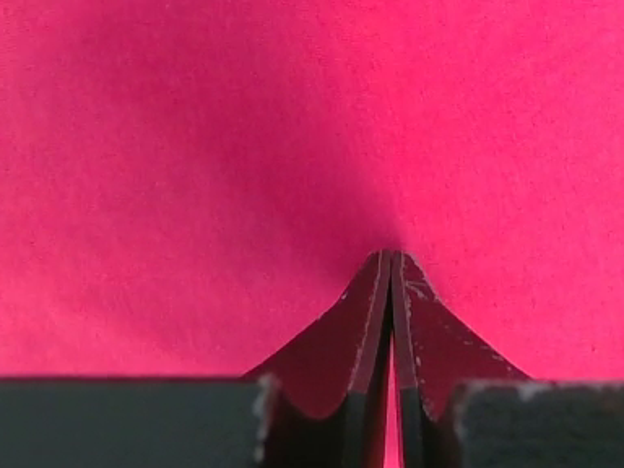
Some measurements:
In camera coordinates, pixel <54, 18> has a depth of 0.14 metres.
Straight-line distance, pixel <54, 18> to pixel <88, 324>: 0.07 metres.
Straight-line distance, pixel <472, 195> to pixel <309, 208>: 0.04 metres.
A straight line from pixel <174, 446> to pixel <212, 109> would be 0.11 metres long.
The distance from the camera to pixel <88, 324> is 0.17 metres.
